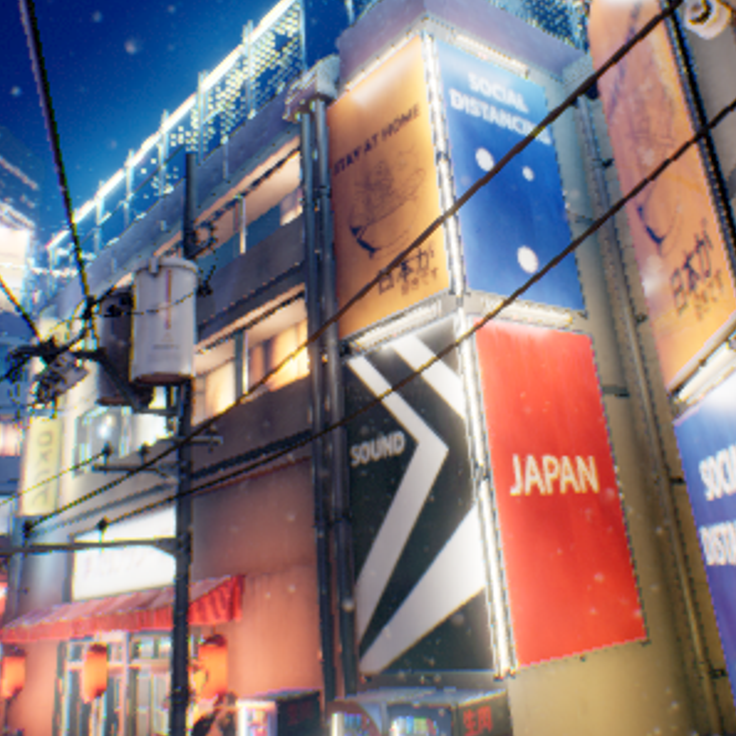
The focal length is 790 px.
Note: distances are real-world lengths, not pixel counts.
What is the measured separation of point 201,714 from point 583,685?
19.7 ft

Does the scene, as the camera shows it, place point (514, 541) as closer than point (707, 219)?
No

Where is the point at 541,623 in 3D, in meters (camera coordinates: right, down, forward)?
(2.19, 3.03, 10.25)

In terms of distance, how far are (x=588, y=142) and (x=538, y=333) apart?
3.98 m

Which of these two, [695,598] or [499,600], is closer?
[499,600]

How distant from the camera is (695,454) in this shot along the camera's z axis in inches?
273

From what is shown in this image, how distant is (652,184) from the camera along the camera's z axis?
684cm

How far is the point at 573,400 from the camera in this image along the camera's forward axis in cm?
1173

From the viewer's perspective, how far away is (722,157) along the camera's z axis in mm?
5533

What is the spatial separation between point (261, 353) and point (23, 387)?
71.9 feet

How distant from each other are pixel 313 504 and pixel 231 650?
10.1 ft

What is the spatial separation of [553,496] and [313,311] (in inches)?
195

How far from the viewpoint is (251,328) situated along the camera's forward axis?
16618 millimetres

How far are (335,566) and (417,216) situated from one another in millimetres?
5382

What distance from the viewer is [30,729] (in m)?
22.4

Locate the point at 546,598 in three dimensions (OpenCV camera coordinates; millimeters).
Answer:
(2295, 2789, 10407)

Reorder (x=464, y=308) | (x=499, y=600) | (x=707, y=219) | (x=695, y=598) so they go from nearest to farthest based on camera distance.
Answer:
(x=707, y=219) → (x=499, y=600) → (x=464, y=308) → (x=695, y=598)

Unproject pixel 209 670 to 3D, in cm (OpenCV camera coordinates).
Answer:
(-235, 452, 1371)

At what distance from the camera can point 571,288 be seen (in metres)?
12.4

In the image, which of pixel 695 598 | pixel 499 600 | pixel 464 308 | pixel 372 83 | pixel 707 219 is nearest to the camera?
pixel 707 219

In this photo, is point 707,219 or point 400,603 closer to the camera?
point 707,219

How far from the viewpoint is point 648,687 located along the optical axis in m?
11.2

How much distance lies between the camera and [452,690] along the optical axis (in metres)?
10.3
